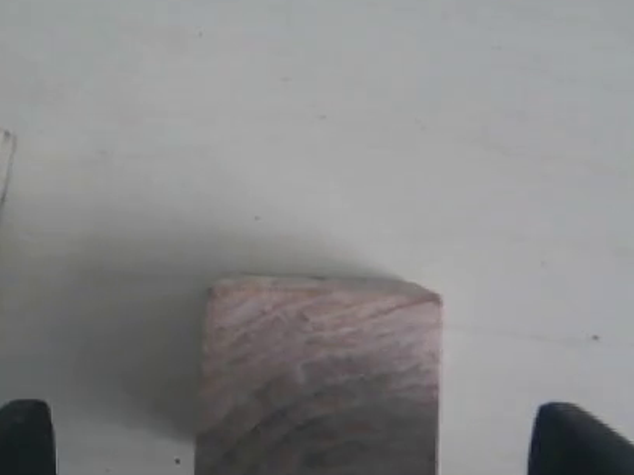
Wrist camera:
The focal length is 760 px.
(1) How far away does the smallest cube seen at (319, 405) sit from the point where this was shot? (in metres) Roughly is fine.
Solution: 0.12 m
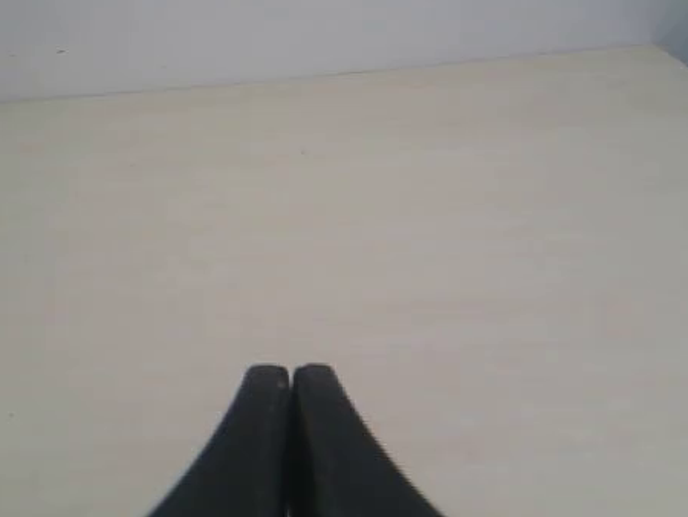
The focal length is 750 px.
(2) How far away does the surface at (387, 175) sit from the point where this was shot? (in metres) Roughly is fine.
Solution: 0.53 m
